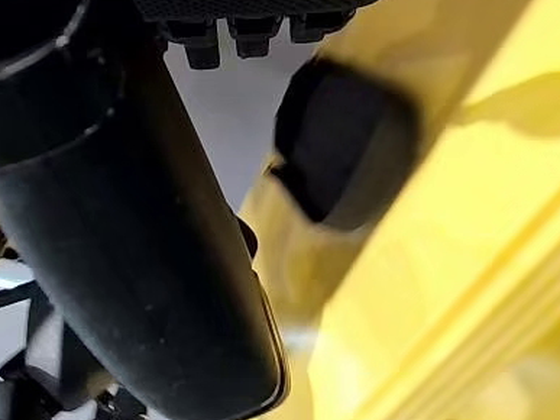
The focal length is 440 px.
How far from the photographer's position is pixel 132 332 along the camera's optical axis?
0.067 metres

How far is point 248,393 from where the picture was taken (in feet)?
0.271

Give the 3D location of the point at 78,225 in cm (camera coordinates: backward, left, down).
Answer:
(-5.5, 2.7, 0.2)

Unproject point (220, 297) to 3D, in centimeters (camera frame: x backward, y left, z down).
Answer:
(-7.0, 1.0, 1.4)

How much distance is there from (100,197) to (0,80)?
0.060 ft

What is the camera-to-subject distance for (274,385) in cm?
8.8

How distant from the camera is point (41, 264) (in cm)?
5.9

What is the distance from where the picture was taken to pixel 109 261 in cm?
5.9

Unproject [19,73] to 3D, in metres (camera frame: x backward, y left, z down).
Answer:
(-0.045, 0.029, -0.015)

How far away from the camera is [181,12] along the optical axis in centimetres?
7.2

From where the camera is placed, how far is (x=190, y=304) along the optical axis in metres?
0.067

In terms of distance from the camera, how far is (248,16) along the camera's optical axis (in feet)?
0.248

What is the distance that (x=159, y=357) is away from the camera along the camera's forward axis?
0.234 ft
